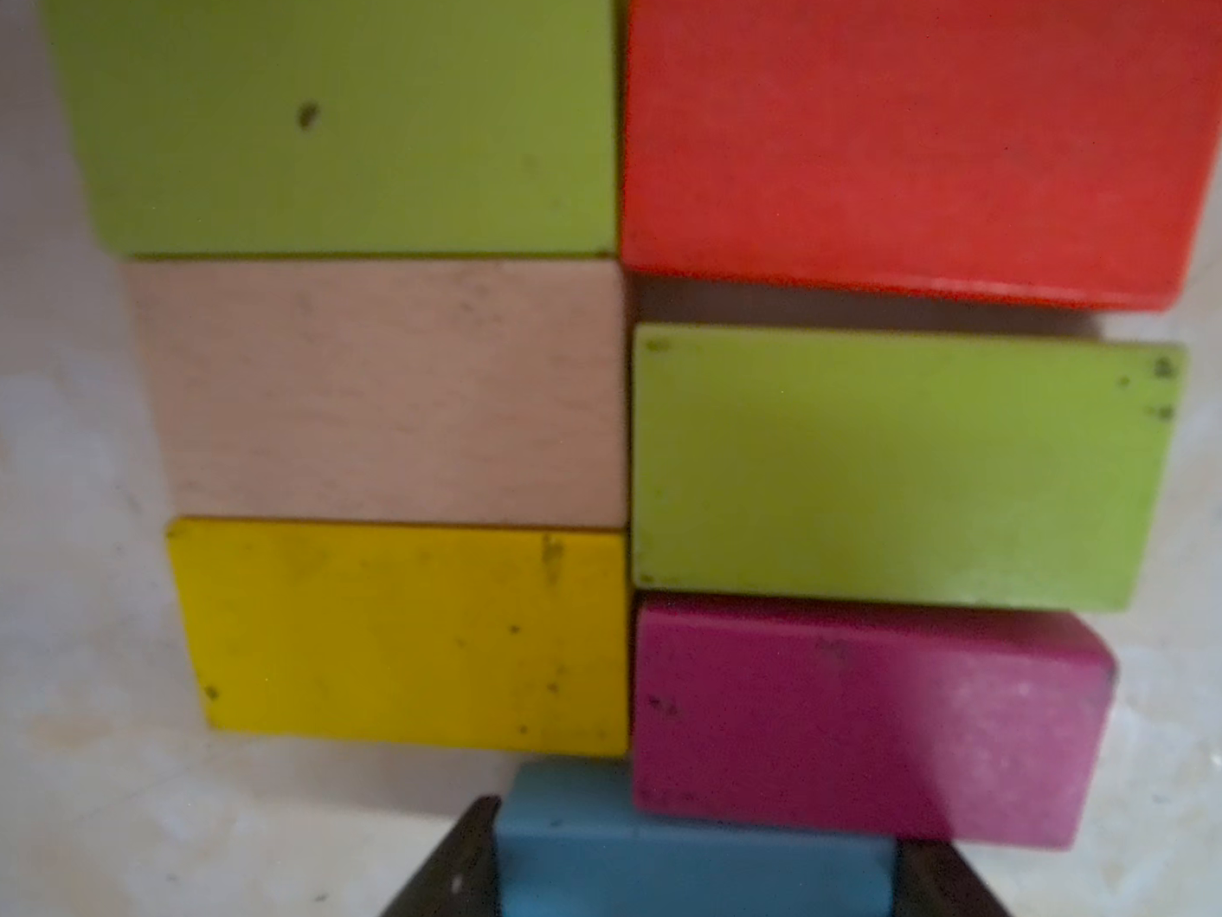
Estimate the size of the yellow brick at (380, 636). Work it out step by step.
Real span ≈ 5.9 cm
Edges: (187, 629), (626, 645)
Span in pixels = √((626 - 187)² + (645 - 629)²) = 439 px
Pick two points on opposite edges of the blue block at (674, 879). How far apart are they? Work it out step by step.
Real span ≈ 5.6 cm
Edges: (499, 869), (892, 892)
Span in pixels = √((892 - 499)² + (892 - 869)²) = 394 px
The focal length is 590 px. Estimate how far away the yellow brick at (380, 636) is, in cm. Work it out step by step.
Distance = focal length × real span / span in pixels = 590 × 5.9 / 439 = 7.9 cm
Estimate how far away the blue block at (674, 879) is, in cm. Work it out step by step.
Distance = focal length × real span / span in pixels = 590 × 5.6 / 394 = 8.4 cm
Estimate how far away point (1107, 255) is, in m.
0.06
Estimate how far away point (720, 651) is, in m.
0.07
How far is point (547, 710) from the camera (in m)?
0.08
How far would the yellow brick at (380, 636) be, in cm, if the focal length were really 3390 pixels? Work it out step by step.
Distance = focal length × real span / span in pixels = 3390 × 5.9 / 439 = 45.6 cm
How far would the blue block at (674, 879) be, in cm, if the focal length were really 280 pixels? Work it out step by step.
Distance = focal length × real span / span in pixels = 280 × 5.6 / 394 = 4.0 cm
